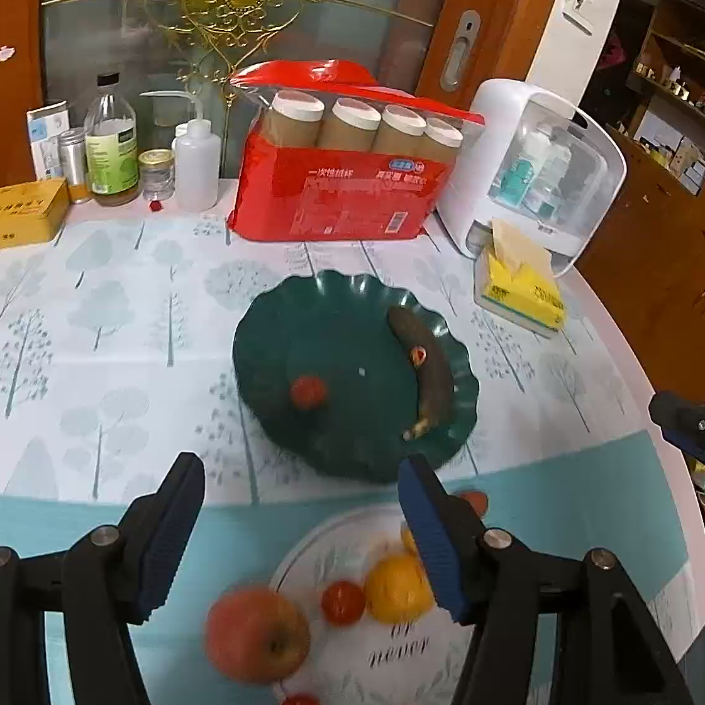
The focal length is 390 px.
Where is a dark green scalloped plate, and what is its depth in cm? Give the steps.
Pixel: (349, 327)
Edges: (248, 308), (463, 445)
Size in pixels = √((463 − 248)² + (445 − 308)²) = 255 px
True size ≈ 24.2 cm
Depth = focal length × true size / size in pixels = 390 × 24.2 / 255 = 37.0 cm
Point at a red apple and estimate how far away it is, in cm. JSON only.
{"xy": [256, 634], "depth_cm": 18.2}
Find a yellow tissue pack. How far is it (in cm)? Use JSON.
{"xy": [522, 290], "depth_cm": 44.7}
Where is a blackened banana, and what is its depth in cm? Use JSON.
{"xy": [428, 365], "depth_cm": 36.1}
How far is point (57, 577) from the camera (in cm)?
6.3
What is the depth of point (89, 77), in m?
0.41
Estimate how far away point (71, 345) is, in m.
0.34
